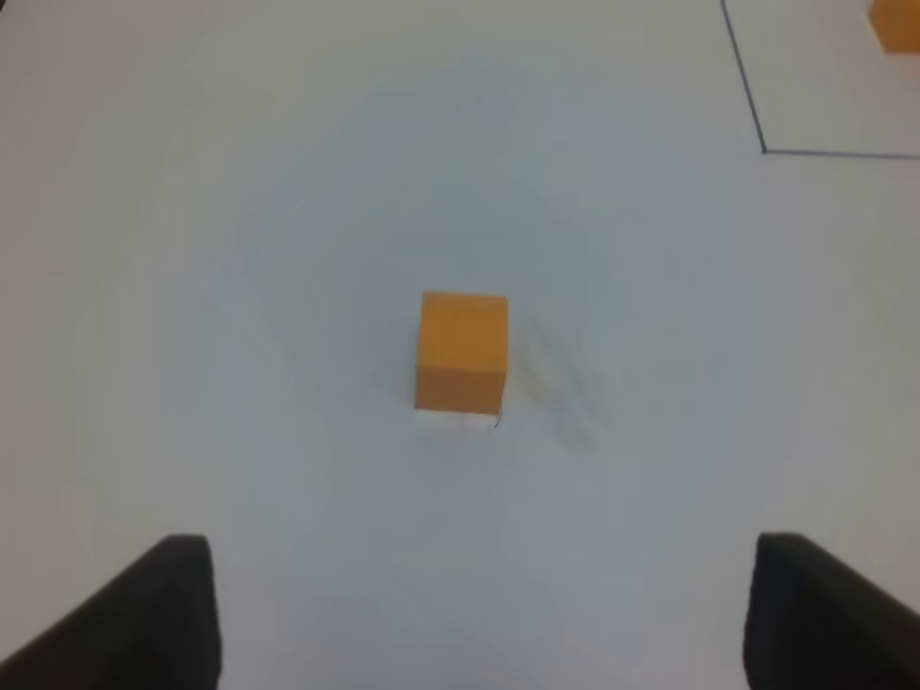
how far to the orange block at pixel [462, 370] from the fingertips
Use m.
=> 0.228 meters.
